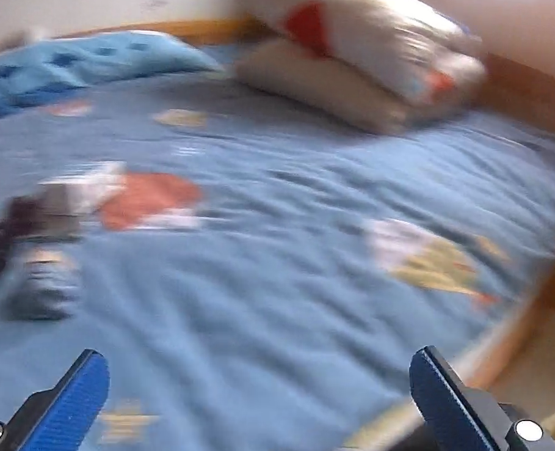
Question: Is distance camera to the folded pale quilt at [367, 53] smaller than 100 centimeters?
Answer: Yes

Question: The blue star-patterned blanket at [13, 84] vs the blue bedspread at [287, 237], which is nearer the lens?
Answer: The blue bedspread

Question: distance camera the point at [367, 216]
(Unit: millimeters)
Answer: 445 millimeters

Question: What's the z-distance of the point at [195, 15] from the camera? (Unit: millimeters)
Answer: 1285 millimeters

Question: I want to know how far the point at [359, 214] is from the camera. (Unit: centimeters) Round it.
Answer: 45 centimeters

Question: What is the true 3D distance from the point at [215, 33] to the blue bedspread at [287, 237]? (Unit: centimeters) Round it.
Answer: 124 centimeters

